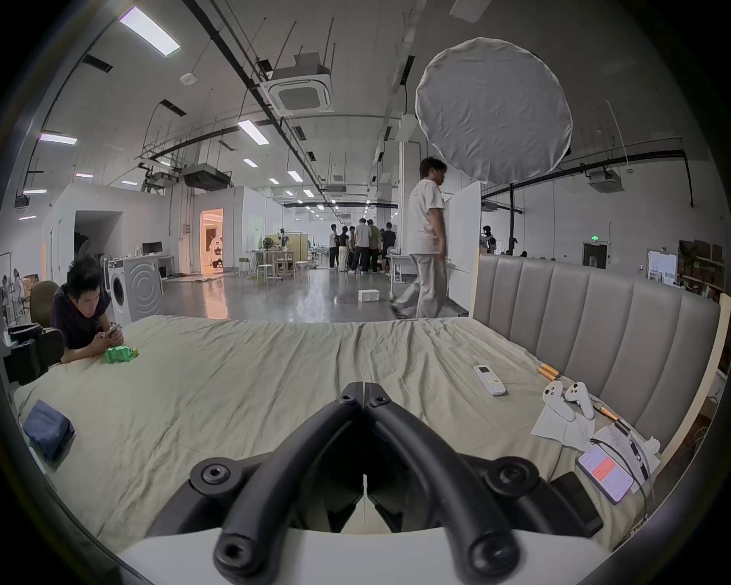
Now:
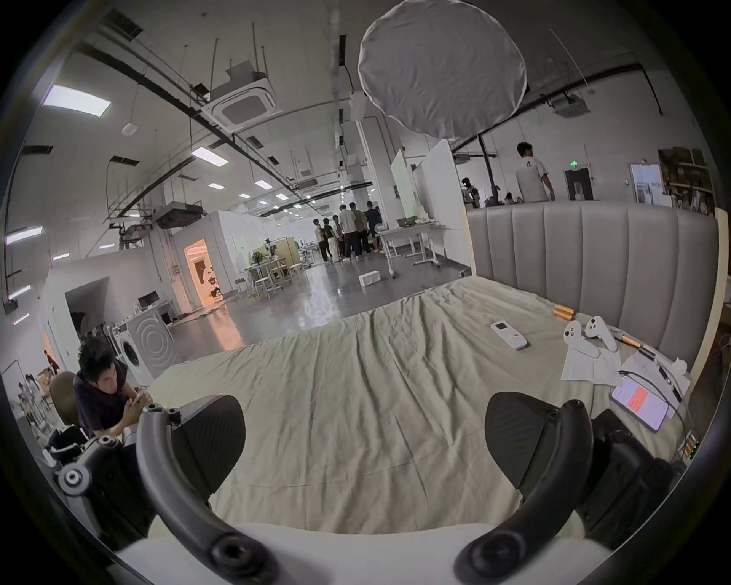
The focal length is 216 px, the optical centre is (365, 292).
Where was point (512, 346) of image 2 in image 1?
[489, 390]
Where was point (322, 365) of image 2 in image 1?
[298, 358]
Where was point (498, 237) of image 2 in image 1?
[503, 285]
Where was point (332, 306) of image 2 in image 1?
[324, 311]
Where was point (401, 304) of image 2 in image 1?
[392, 324]
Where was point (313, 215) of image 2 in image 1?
[332, 220]
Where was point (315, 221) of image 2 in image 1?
[333, 226]
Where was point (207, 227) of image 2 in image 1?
[229, 199]
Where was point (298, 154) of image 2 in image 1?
[336, 157]
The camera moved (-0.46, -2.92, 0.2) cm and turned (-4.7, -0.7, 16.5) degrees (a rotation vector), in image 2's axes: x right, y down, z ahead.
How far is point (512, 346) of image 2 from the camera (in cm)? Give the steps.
Same point in image 1: (489, 390)
Lens distortion: too large to triangulate
Estimated depth ≈ 48.3 cm
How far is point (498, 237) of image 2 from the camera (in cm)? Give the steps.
Same point in image 1: (503, 285)
Lens distortion: too large to triangulate
Estimated depth ≈ 80.8 cm
